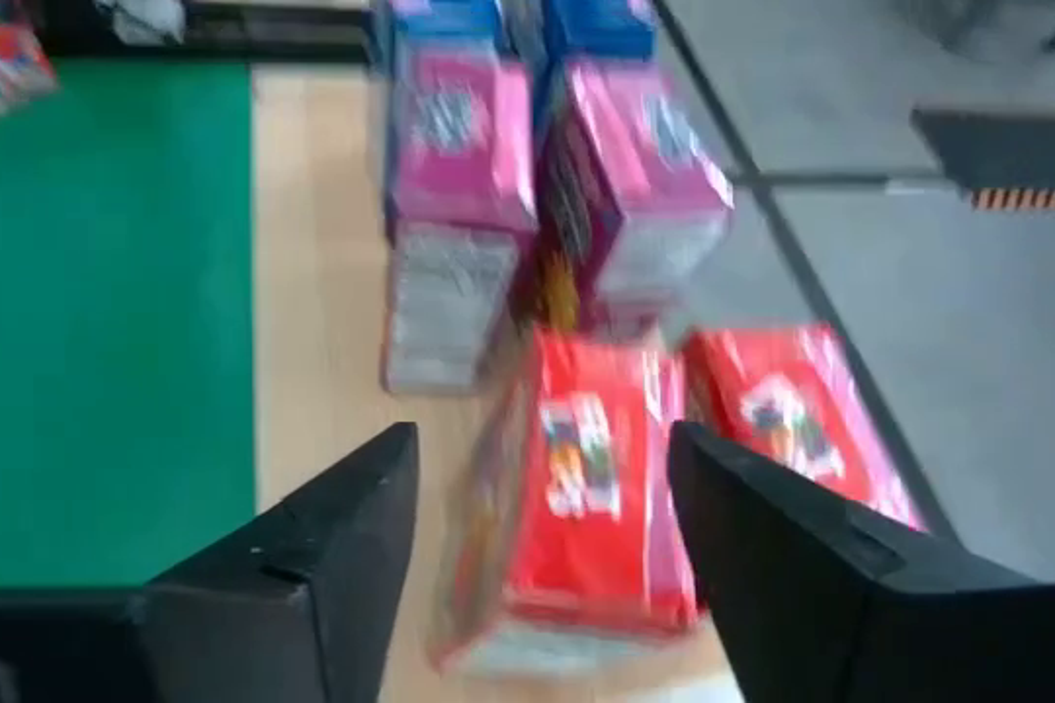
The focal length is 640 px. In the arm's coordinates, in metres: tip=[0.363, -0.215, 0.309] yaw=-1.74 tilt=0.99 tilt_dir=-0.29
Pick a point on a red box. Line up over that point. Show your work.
Red box: pixel (583, 479)
Where the gripper would land: (509, 537)
Offset right in the picture ≈ 0.016 m
Offset up in the picture ≈ 0.013 m
Picture right, in the arm's axes = (cos(yaw), sin(yaw)) = (cos(-1.74), sin(-1.74)) = (-0.168, -0.986)
Picture up, in the arm's axes = (-sin(yaw), cos(yaw)) = (0.986, -0.168)
Move = offset right · picture right + offset up · picture up = 0.016 · (-0.168, -0.986) + 0.013 · (0.986, -0.168) = (0.010, -0.018) m
Goal = tip + move = (0.363, -0.215) + (0.010, -0.018) = (0.373, -0.233) m
Length of the move = √(0.010² + (-0.018)²) = 0.021 m
Lined up already (within 0.02 m)? 0.021 ≥ 0.02, so no
